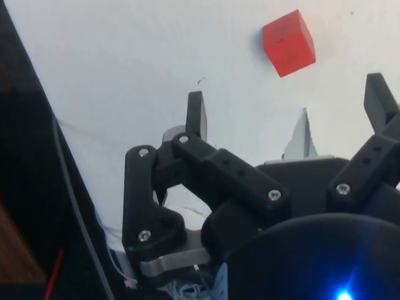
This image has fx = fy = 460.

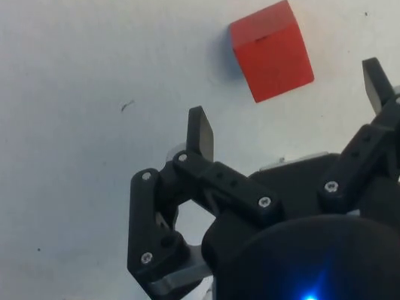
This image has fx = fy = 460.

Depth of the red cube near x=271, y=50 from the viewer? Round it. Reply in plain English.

Roughly 33 centimeters from the viewpoint.

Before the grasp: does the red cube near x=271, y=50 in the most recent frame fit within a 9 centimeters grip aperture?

yes

